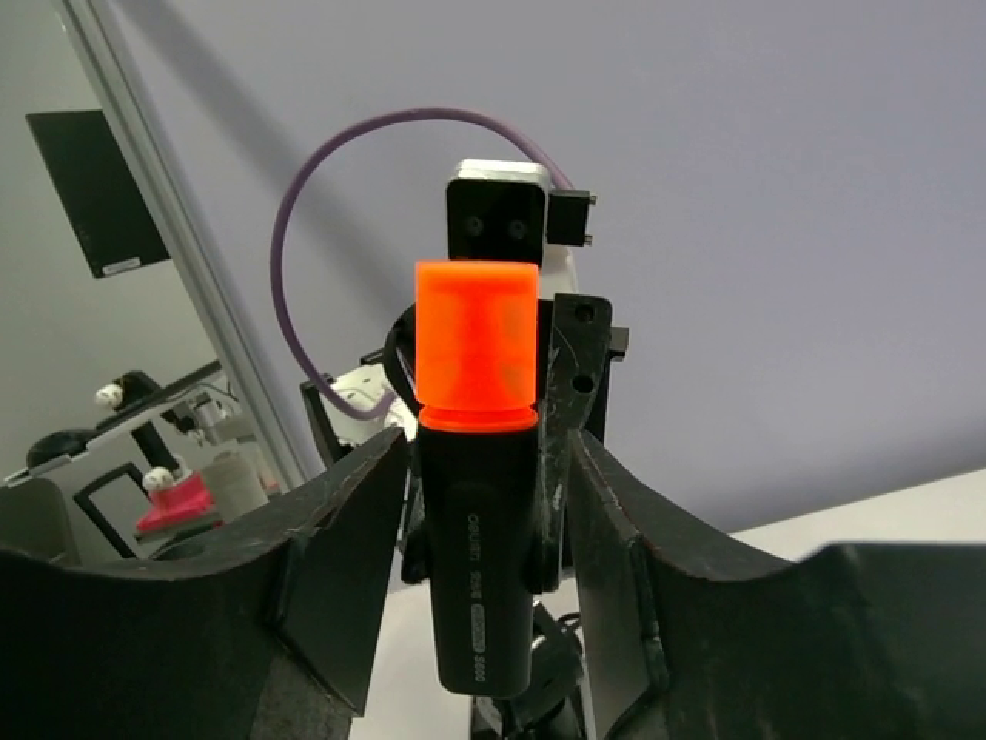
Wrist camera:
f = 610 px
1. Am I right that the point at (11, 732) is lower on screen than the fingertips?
Yes.
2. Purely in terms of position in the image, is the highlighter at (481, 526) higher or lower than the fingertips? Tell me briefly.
In the image, the highlighter at (481, 526) appears lower than the fingertips.
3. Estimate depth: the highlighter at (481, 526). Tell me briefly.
5.5 inches.
